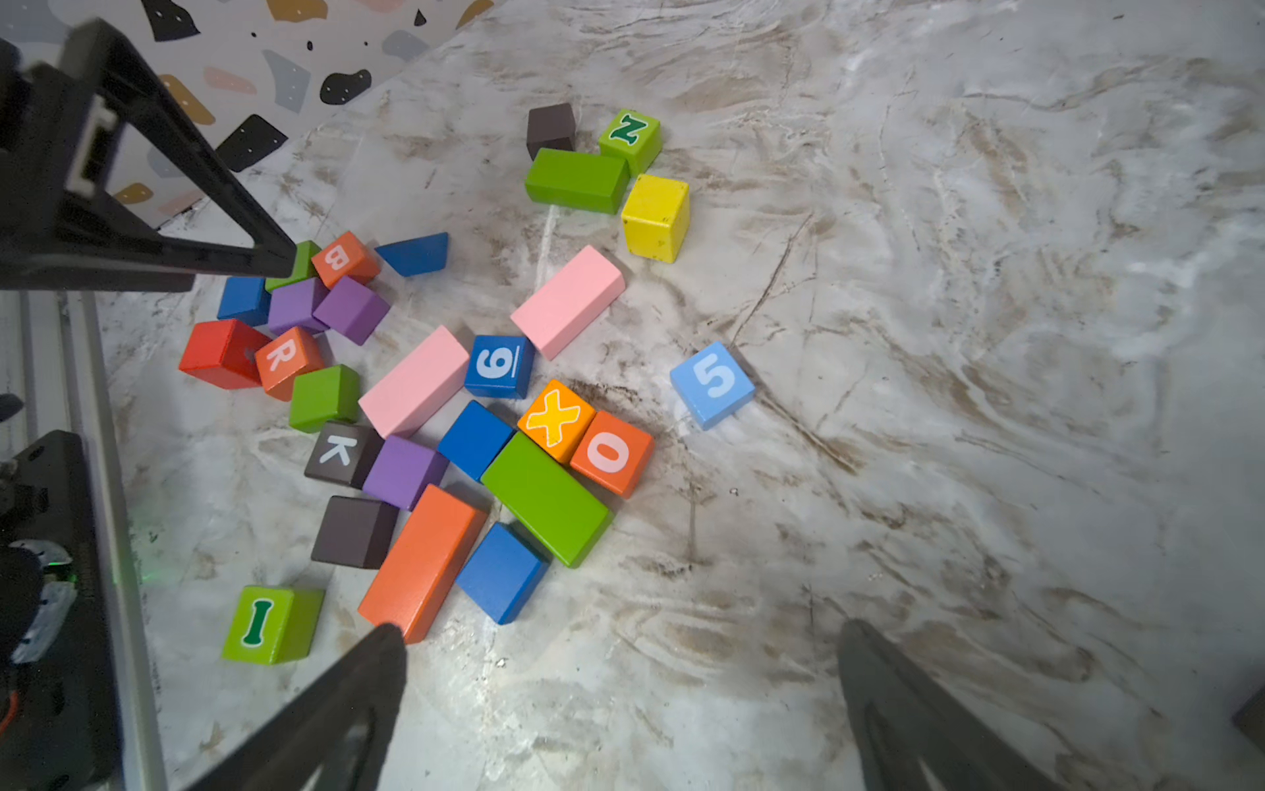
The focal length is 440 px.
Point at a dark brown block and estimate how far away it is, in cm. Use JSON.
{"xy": [358, 525], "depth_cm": 21.3}
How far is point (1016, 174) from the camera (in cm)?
24.0
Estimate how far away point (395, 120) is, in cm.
34.4
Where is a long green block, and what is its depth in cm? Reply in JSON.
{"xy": [537, 490], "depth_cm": 20.5}
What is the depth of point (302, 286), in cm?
27.6
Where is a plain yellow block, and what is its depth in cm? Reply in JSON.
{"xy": [656, 209], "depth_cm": 23.3}
